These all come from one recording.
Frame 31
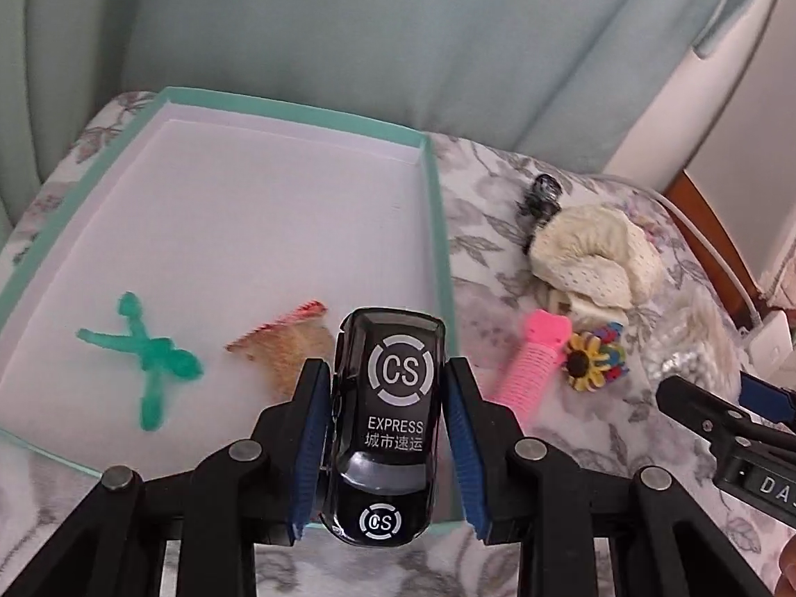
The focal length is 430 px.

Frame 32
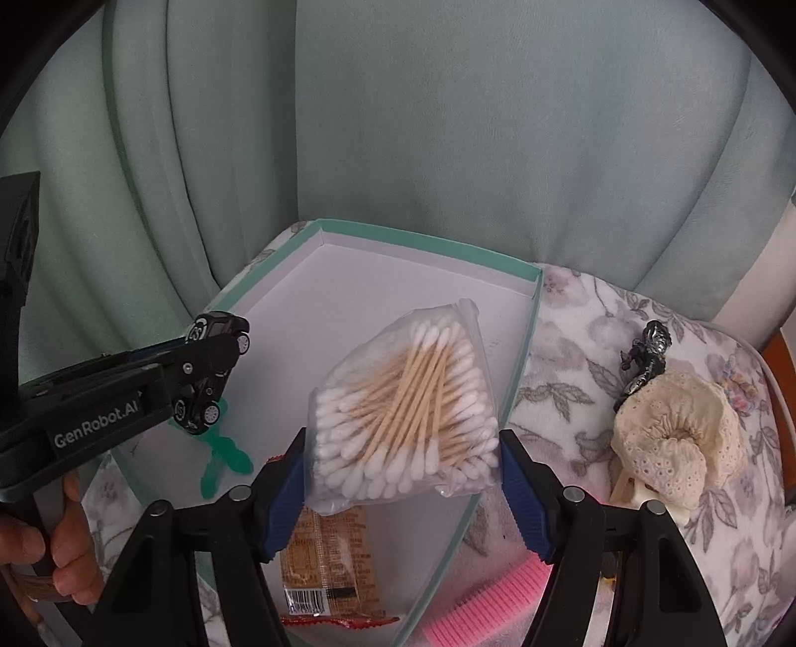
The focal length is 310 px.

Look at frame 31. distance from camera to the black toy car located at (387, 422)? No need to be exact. 10 centimetres.
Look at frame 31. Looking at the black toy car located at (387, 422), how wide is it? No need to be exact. 3 centimetres.
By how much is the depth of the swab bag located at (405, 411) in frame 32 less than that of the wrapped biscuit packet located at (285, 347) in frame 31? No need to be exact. 8 centimetres.
